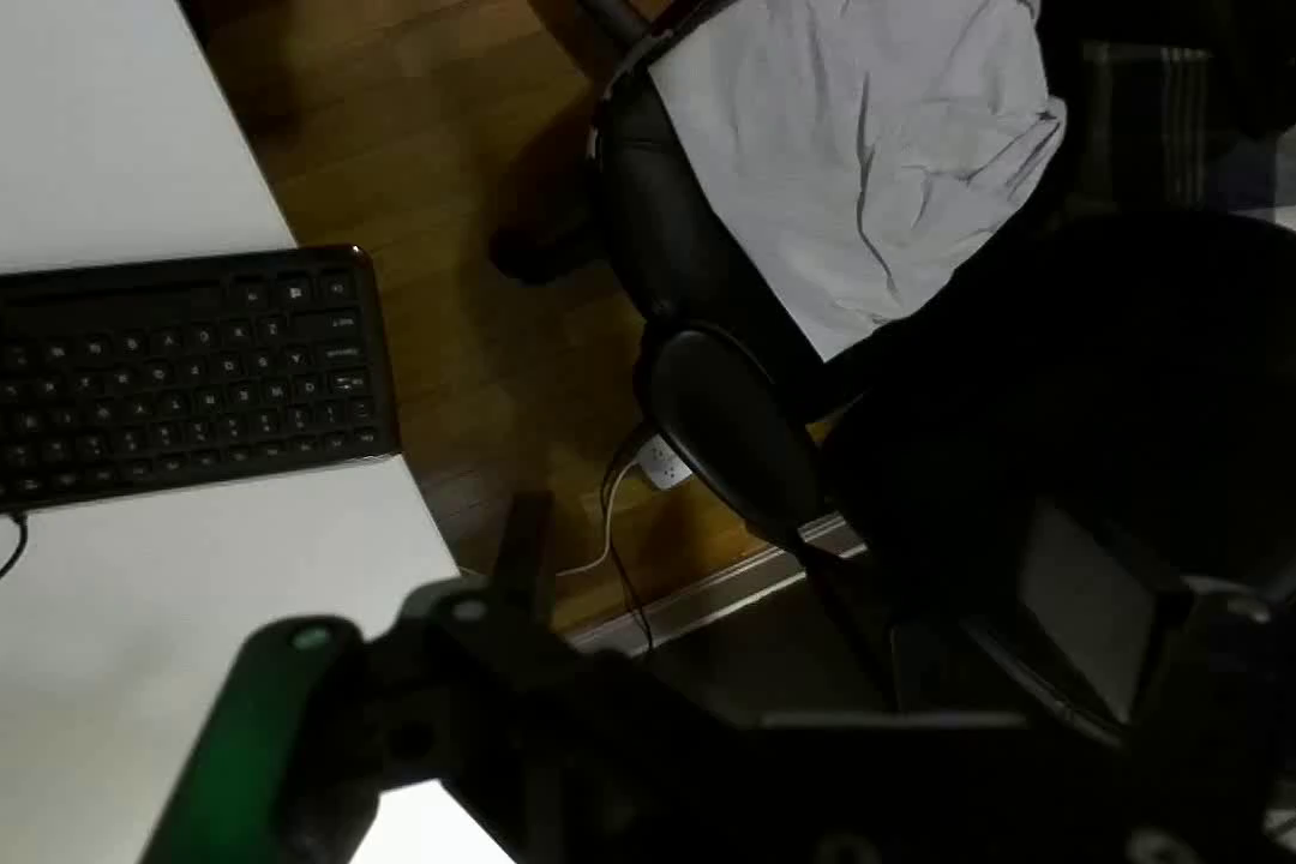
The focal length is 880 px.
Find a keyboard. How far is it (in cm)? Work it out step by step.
Location: (66, 385)
Opposite edges: (95, 268), (123, 493)
Apparent size = sqrt((123 - 95)^2 + (493 - 268)^2) = 227 px
Actual size: about 13.5 cm
Distance from the camera = focal length * actual size / apparent size = 880 * 13.5 / 227 = 52.3 cm
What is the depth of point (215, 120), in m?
0.481
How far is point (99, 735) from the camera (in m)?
0.614
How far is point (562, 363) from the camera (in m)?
1.431
